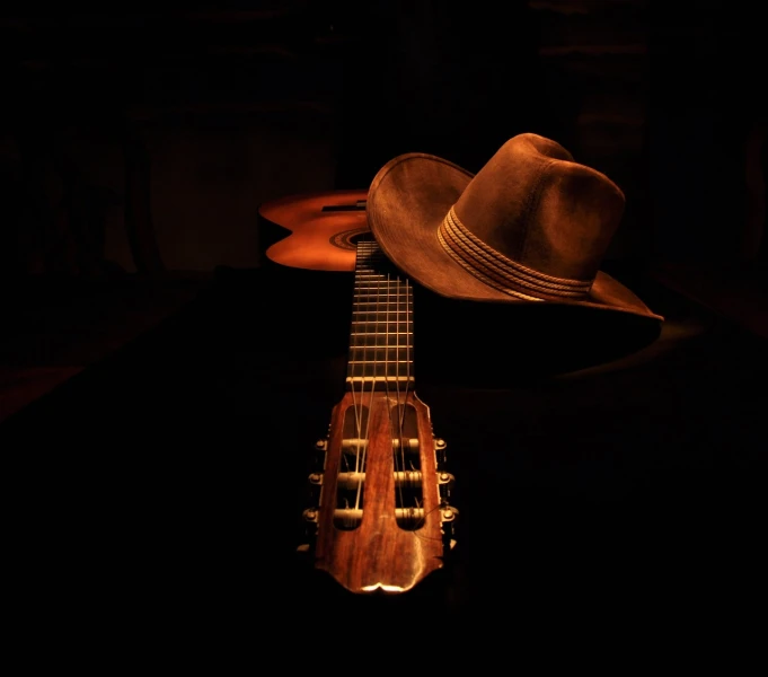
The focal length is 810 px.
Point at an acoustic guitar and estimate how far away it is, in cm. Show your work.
Position in the image: (371, 418)
Edge pixels: (337, 194), (395, 590)
Size in pixels = sqrt((395 - 337)**2 + (590 - 194)**2) = 400 px
True size ~ 35.2 cm
Distance = focal length * true size / size in pixels = 810 * 35.2 / 400 = 71.3 cm
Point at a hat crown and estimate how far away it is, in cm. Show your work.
Position in the image: (541, 208)
Edge pixels: (471, 181), (611, 237)
Size in pixels = sqrt((611 - 471)**2 + (237 - 181)**2) = 151 px
True size ~ 16.4 cm
Distance = focal length * true size / size in pixels = 810 * 16.4 / 151 = 88.0 cm
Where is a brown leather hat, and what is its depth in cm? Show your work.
Position in the image: (502, 227)
Edge pixels: (367, 204), (660, 317)
Size in pixels = sqrt((660 - 367)**2 + (317 - 204)**2) = 314 px
True size ~ 34.8 cm
Distance = focal length * true size / size in pixels = 810 * 34.8 / 314 = 89.8 cm
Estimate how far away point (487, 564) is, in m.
0.714
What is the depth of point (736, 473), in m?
0.809
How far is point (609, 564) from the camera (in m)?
0.713
